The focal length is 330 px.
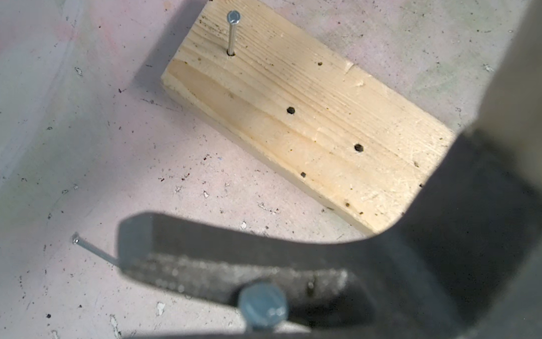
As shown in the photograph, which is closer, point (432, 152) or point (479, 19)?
point (432, 152)

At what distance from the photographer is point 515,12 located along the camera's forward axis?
0.934ft

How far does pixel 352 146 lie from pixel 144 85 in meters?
0.158

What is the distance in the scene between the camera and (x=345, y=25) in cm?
26.8

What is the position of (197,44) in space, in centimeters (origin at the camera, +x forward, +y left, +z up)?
(21.5, 5.0, 7.6)

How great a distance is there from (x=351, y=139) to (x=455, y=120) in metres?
0.101

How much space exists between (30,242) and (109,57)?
0.146 metres

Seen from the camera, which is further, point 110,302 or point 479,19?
point 479,19

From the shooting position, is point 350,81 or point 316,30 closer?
point 350,81

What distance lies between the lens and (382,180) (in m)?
0.223

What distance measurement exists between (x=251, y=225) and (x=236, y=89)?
9.4 centimetres

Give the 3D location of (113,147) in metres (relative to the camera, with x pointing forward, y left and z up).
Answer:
(0.242, 0.122, 0.015)

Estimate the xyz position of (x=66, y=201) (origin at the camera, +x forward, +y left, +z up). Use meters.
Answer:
(0.236, 0.157, -0.023)

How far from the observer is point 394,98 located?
0.745 ft

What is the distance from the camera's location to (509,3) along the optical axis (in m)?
0.284

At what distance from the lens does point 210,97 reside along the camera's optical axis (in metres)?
0.214

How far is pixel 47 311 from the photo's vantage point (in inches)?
9.06

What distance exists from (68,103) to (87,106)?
16mm

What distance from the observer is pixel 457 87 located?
0.904ft

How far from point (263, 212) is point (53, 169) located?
16.3cm

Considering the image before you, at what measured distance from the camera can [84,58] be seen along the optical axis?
243mm

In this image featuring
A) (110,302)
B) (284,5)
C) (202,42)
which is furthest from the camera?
(284,5)

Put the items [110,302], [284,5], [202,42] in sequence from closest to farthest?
[202,42], [110,302], [284,5]
